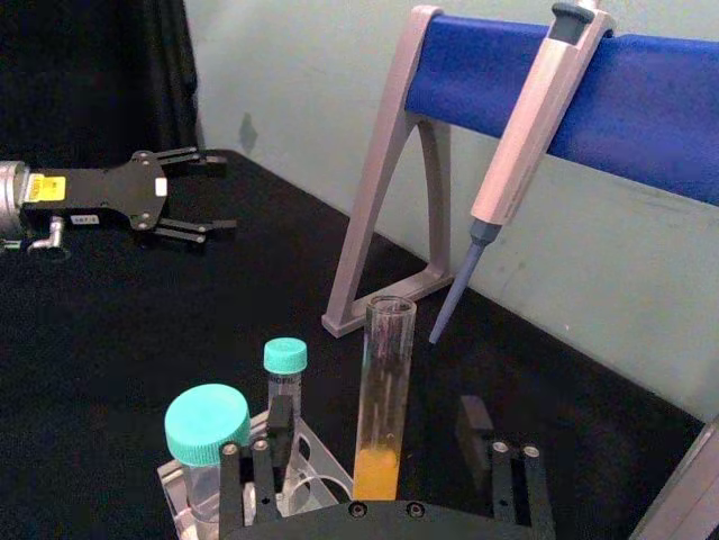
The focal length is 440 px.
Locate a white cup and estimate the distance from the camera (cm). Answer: No white cup in view, so I can't say.
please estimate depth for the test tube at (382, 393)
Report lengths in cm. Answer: 15.1 cm.
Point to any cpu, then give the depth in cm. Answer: I can't see the cpu here.
